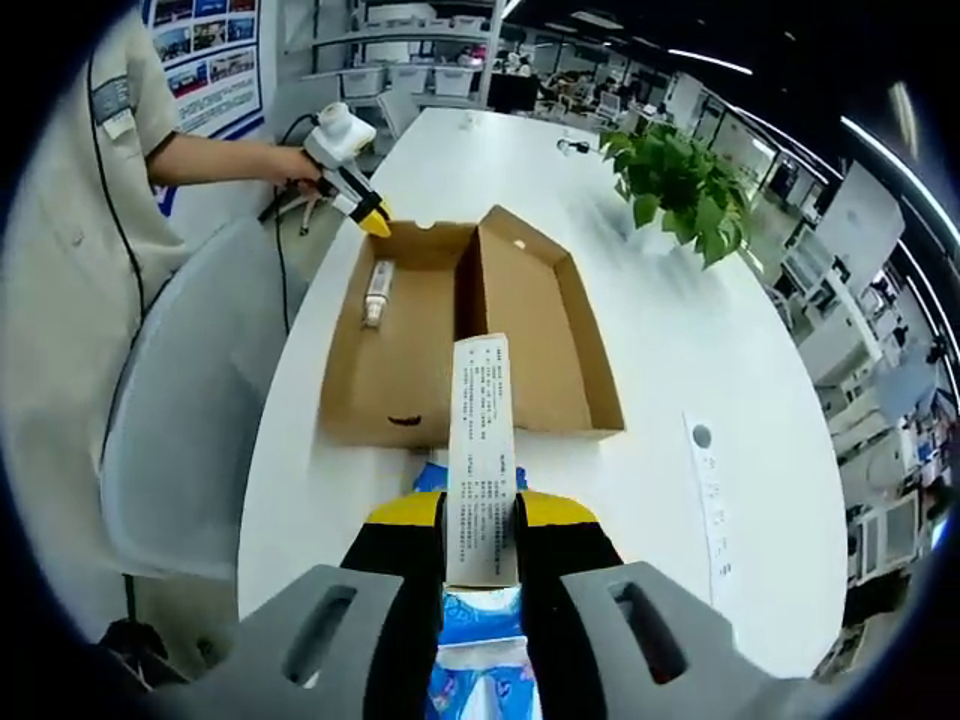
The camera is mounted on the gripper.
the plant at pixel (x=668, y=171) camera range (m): 0.43
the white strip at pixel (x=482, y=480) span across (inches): 1
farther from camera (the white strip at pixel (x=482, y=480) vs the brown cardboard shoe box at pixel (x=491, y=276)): brown cardboard shoe box
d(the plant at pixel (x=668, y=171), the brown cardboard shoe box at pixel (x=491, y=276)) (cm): 41
